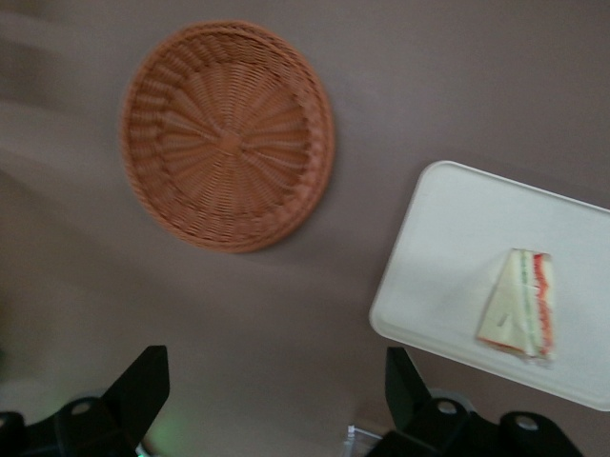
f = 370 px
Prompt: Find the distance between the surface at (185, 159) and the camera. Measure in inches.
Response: 21.1

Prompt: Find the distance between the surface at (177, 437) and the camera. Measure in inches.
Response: 25.0

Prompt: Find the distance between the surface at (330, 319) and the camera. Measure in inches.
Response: 21.9

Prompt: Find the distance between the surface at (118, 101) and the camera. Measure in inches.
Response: 21.4

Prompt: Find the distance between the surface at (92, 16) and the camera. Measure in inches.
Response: 20.7

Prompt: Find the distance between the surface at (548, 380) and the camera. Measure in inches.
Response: 20.5

